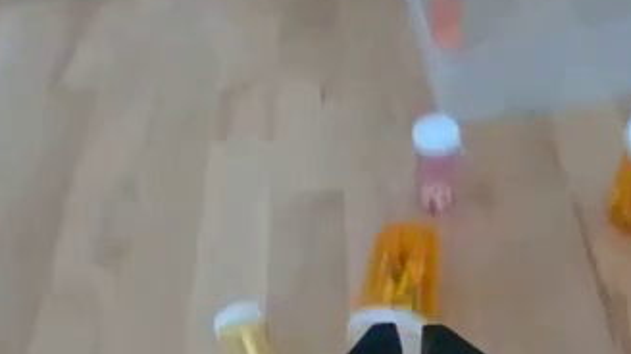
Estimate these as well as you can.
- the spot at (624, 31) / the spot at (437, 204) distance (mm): 157
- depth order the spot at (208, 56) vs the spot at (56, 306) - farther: spot at (208, 56)
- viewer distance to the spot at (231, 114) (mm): 464
